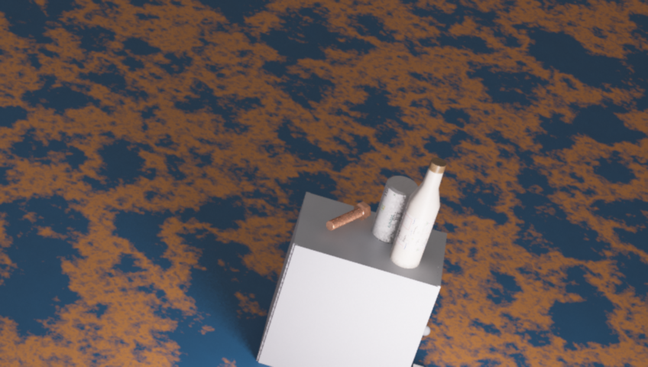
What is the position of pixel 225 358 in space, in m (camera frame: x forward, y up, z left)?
(3.772, -0.348, 0.195)

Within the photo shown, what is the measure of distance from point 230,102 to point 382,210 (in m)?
0.979

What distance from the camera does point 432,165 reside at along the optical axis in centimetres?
356.0

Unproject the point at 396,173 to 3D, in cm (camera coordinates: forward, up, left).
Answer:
(451.1, 2.4, -17.1)

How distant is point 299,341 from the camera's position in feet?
12.304

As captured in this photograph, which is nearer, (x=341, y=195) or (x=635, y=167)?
(x=341, y=195)

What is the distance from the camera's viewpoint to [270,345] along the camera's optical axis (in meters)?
3.765

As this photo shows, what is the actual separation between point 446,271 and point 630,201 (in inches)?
26.95

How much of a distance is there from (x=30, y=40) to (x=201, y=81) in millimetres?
421

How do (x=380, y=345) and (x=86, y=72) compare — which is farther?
(x=86, y=72)

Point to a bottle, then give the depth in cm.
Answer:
[418,218], 360.4 cm

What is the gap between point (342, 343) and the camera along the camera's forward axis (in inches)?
147.26

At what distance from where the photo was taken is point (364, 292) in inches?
144.48

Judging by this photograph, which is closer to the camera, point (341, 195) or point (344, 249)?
point (344, 249)

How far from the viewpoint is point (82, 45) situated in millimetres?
4613

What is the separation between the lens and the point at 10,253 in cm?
386.8

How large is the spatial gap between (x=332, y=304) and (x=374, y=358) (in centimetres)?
15.0

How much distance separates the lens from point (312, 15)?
5.049 metres
